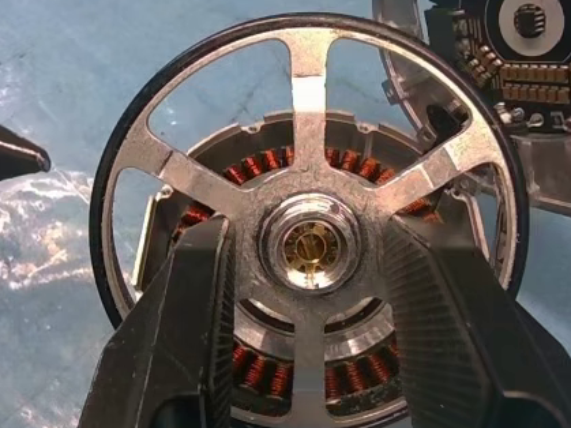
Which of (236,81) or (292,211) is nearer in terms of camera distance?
(292,211)

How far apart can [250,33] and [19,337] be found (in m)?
0.13

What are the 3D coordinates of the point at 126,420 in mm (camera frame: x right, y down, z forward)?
(-17, 22, 59)

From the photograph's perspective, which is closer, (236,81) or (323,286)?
(323,286)

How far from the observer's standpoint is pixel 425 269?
79 mm

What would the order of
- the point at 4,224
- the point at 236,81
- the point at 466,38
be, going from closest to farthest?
the point at 466,38 < the point at 4,224 < the point at 236,81

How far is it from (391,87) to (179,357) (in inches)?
4.41

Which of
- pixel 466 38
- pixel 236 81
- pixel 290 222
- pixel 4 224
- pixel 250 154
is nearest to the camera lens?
pixel 290 222

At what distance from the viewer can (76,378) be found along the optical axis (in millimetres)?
161

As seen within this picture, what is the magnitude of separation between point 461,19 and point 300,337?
0.09 m

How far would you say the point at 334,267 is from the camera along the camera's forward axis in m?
0.10

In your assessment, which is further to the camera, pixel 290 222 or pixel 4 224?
pixel 4 224

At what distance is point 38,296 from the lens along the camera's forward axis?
176 mm

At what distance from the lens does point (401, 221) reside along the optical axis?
0.09m

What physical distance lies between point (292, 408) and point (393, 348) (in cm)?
2.5

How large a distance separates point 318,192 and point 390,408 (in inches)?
1.75

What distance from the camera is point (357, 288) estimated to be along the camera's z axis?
10.3 cm

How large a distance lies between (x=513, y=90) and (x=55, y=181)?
160 millimetres

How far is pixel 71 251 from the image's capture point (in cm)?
18.4

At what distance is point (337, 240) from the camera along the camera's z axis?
0.10 meters

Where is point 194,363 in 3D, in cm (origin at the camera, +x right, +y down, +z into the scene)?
(-1.1, 1.7, 6.3)

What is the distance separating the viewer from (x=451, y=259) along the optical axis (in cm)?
7.8

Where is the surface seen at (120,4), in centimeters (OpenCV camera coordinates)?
(-8.3, -10.6, 25.9)
